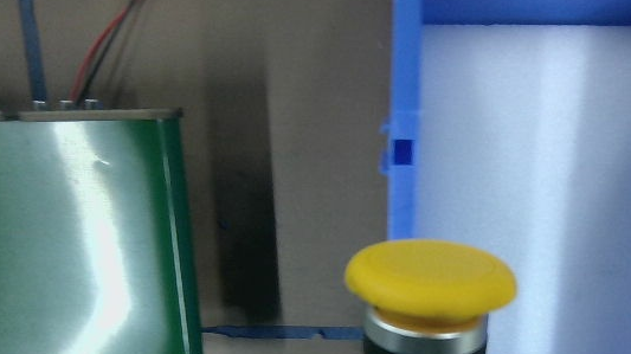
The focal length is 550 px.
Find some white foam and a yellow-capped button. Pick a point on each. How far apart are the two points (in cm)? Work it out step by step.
White foam: at (564, 143), depth: about 32.5 cm
Yellow-capped button: at (427, 281), depth: about 13.1 cm
Difference in the image plane: about 12.4 cm
Depth difference = 32.5 - 13.1 = 19.4 cm
Distance = sqrt(difference in the image plane^2 + depth difference^2) = sqrt(12.4^2 + 19.4^2) = 23.0 cm
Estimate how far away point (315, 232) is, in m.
0.377
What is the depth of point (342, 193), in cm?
36.9
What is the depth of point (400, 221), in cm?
23.0
